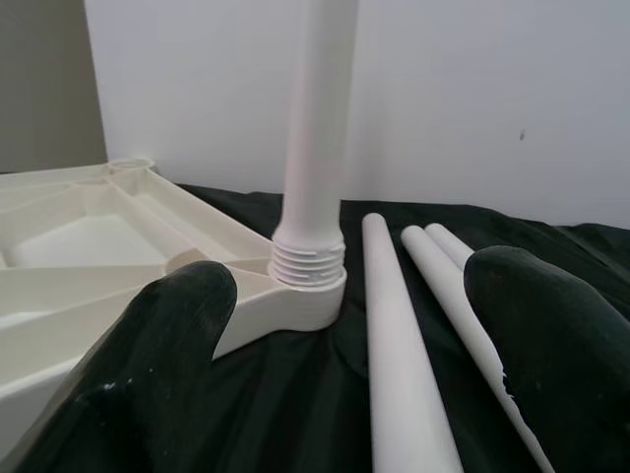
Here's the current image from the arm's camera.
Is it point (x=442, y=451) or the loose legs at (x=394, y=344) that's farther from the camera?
My answer is the loose legs at (x=394, y=344).
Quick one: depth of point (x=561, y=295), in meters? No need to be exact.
It's about 0.07 meters away.
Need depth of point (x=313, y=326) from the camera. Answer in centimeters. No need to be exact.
Depth: 28 centimeters.
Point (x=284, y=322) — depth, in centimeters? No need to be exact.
The camera is 27 centimeters from point (x=284, y=322).
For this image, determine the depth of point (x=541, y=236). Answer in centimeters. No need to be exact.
The camera is 46 centimeters from point (x=541, y=236).
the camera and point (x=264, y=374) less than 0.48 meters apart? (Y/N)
Y.
